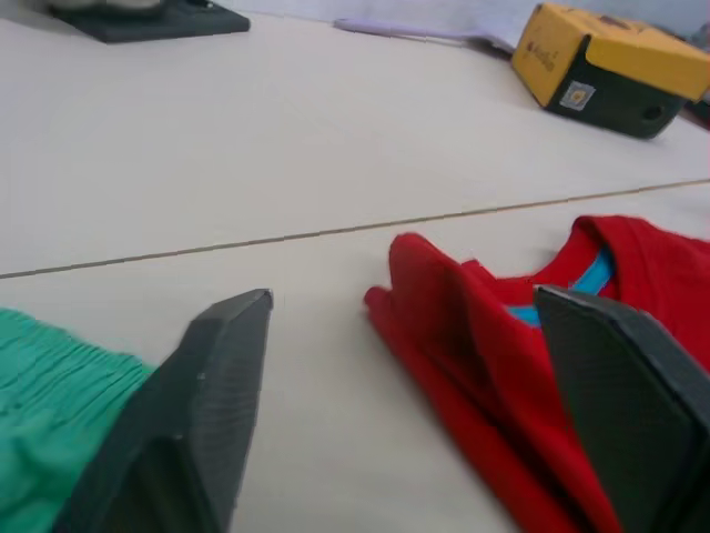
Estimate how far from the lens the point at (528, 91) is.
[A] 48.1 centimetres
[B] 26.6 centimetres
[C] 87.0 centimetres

A

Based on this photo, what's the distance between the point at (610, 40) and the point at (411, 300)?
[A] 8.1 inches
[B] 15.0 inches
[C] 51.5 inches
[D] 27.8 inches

B

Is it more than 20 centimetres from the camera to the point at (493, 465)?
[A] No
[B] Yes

A

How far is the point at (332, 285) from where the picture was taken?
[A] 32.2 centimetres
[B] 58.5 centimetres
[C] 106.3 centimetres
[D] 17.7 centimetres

D

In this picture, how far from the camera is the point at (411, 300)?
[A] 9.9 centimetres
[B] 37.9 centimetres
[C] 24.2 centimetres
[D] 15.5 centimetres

D

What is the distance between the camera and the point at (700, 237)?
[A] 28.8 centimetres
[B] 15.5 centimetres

A

